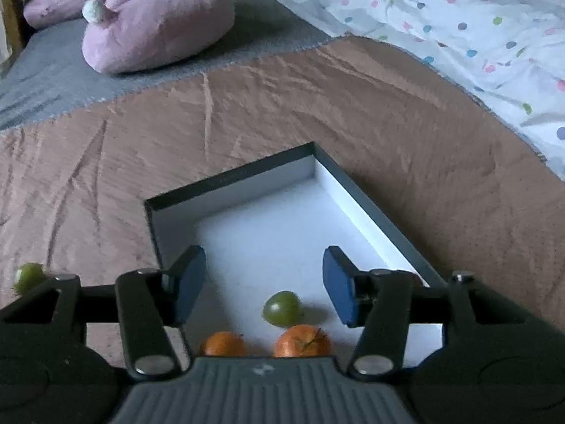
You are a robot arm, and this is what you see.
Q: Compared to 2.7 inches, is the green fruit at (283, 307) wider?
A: No.
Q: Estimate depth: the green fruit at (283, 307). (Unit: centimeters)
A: Approximately 25.1 centimeters.
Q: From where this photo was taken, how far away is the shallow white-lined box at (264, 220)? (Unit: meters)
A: Approximately 0.347 meters.
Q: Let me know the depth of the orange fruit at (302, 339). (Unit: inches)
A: Approximately 8.7 inches.
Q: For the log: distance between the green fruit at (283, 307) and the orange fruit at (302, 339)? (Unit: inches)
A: Approximately 1.4 inches.
